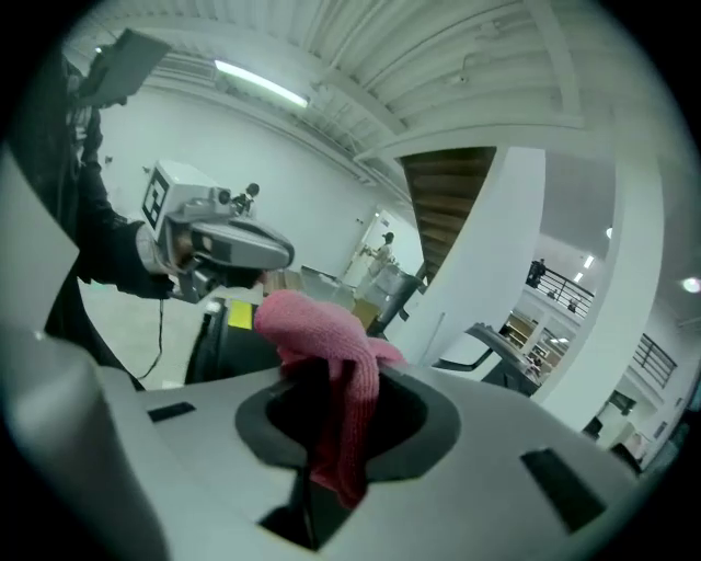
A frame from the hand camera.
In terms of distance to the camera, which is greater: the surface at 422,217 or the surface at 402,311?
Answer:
The surface at 422,217.
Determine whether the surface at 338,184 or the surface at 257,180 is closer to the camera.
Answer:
The surface at 257,180.
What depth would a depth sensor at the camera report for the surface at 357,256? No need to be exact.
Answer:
392 centimetres.
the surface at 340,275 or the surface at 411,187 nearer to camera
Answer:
The surface at 411,187.
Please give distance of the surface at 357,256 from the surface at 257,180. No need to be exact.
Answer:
265 centimetres.
